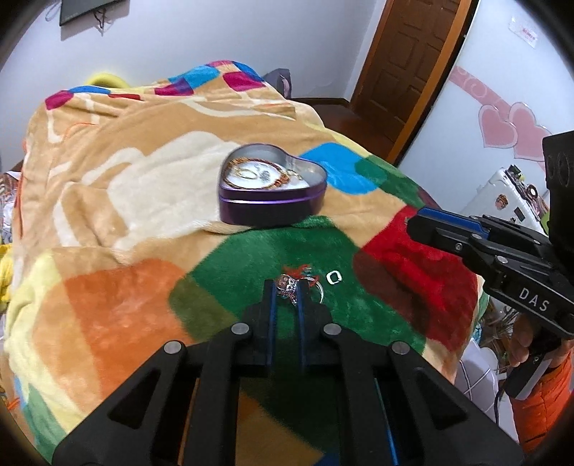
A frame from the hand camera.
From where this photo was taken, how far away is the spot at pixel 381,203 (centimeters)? 22.8 cm from the camera.
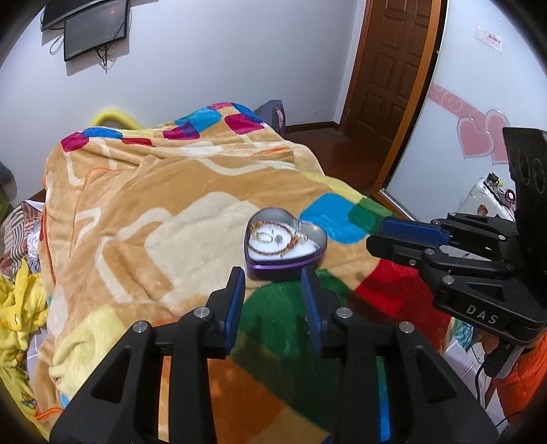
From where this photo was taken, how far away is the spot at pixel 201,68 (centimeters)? 102.1 cm from the camera.
